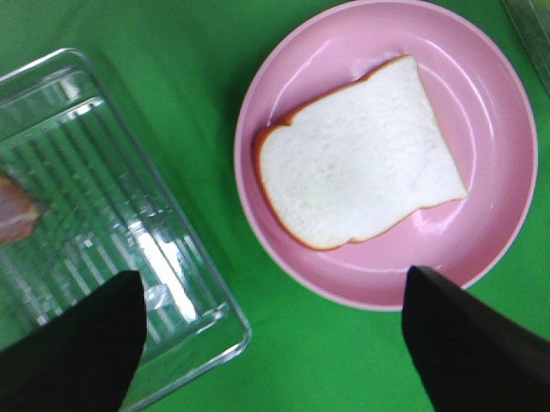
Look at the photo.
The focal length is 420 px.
Prompt: Answer right or left: where is the flat bread slice at (361, 154) relative to the pink plate at (516, 112) in the photo?
Response: Left

Prompt: Would moving the gripper ahead by 0.41 m leave its fingertips short of the pink plate at (516, 112)?
Response: No

